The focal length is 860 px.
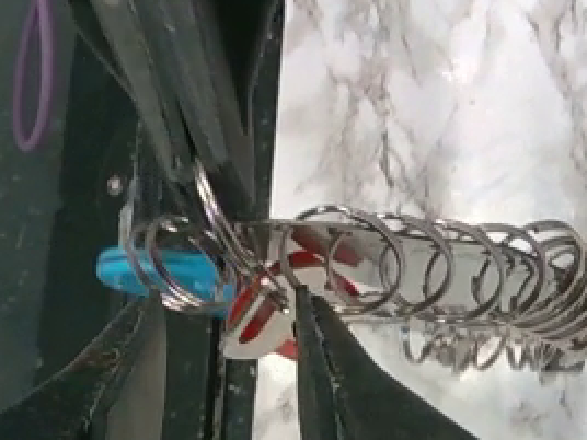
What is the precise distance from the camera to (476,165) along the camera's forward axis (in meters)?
0.43

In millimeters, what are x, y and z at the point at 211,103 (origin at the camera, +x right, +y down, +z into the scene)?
(-13, -19, 140)

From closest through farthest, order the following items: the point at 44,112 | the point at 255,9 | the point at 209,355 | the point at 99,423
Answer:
1. the point at 99,423
2. the point at 255,9
3. the point at 209,355
4. the point at 44,112

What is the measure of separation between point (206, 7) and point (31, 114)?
18.34 inches

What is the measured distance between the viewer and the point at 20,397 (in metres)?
0.53

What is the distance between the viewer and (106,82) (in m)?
0.56

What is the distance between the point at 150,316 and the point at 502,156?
31.6 cm

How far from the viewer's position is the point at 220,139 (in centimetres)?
13.9

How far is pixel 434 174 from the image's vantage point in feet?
1.45

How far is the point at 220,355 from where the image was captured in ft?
1.57

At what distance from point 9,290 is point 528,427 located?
333mm

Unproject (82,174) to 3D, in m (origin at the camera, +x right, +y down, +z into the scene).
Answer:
(-0.135, -0.030, 0.546)

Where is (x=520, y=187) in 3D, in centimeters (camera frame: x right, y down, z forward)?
(10.9, -1.6, 42.0)

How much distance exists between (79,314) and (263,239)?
387mm

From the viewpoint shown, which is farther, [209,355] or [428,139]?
[209,355]

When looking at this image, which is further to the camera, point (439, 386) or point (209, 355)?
point (209, 355)

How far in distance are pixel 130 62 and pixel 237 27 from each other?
3.6 centimetres

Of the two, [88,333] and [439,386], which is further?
[88,333]

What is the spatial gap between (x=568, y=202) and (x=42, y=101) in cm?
35.1

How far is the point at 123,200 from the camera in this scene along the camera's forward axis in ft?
1.72

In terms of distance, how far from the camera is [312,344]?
0.401ft

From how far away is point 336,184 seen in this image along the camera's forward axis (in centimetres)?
46.5

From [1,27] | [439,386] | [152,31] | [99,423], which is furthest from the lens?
[1,27]
